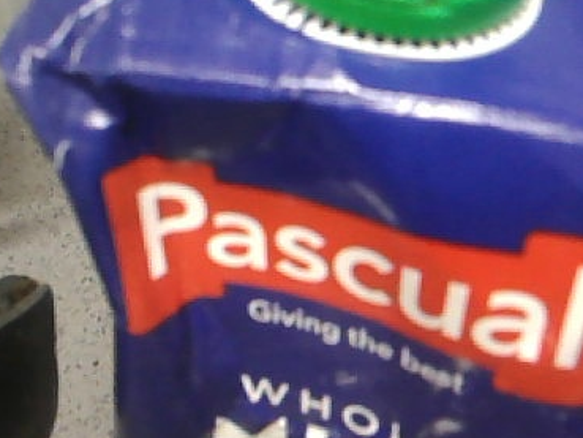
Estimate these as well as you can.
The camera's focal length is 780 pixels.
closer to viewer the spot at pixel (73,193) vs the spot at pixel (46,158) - the spot at pixel (73,193)
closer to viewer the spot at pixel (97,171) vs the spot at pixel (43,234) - the spot at pixel (97,171)
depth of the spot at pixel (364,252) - 64 mm
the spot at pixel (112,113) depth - 59 mm
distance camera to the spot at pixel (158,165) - 62 mm
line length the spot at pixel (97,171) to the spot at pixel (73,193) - 4 mm
